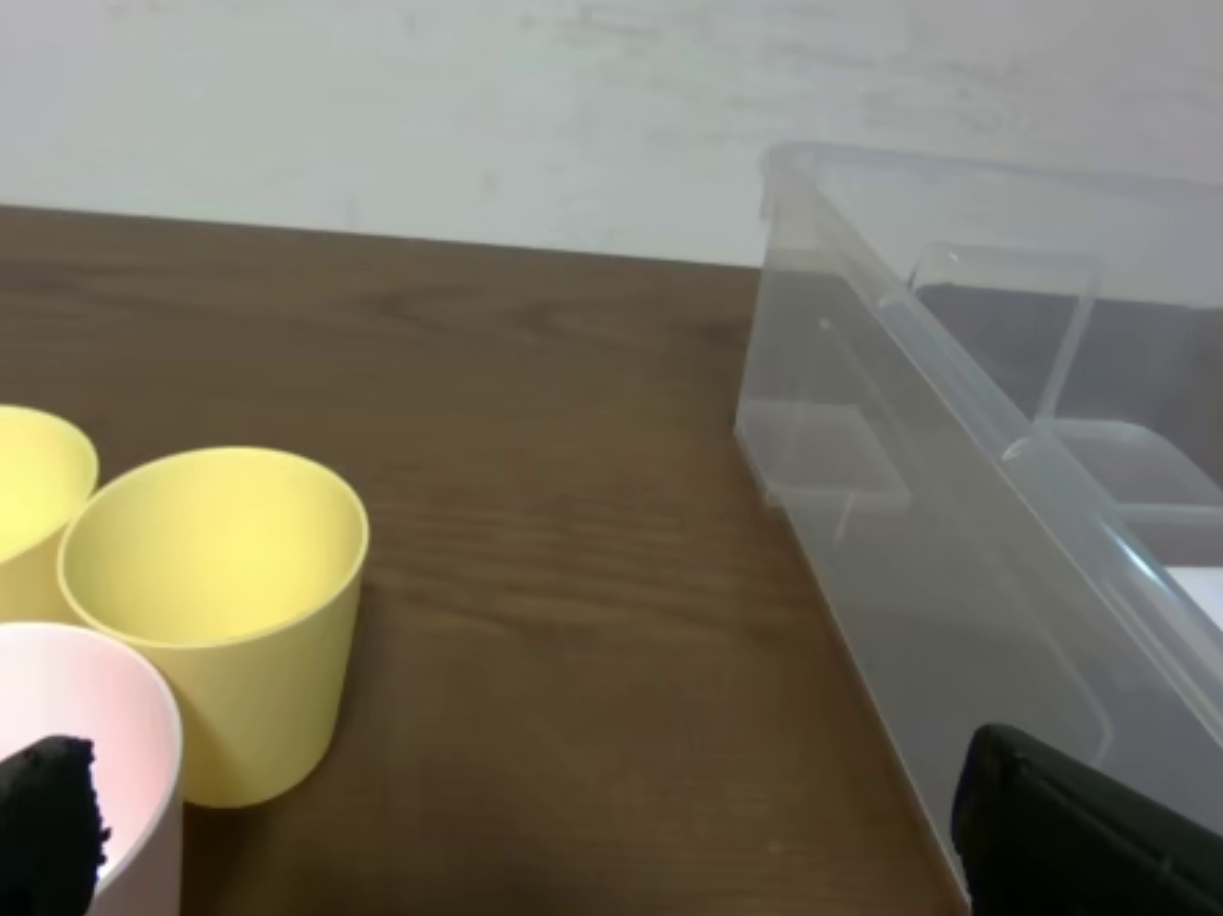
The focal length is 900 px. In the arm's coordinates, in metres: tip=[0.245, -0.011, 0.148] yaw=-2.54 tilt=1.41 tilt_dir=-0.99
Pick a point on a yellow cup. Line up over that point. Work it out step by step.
Yellow cup: pixel (217, 543)
Spot straight below the gripper: below the picture
Gap right in the picture ≈ -0.077 m
Gap up in the picture ≈ 0.150 m
Picture right, in the arm's axes = (cos(yaw), sin(yaw)) = (cos(-2.54), sin(-2.54)) = (-0.824, -0.566)
Picture up, in the arm's axes = (-sin(yaw), cos(yaw)) = (0.566, -0.824)
Move = gap right · picture right + gap up · picture up = -0.077 · (-0.824, -0.566) + 0.150 · (0.566, -0.824) = (0.148, -0.080) m
Goal = tip + move = (0.245, -0.011) + (0.148, -0.080) = (0.393, -0.091) m
Distance to move = √(0.148² + (-0.080)²) = 0.168 m
Lined up before the move (within 0.02 m)? 0.168 ≥ 0.02, so no
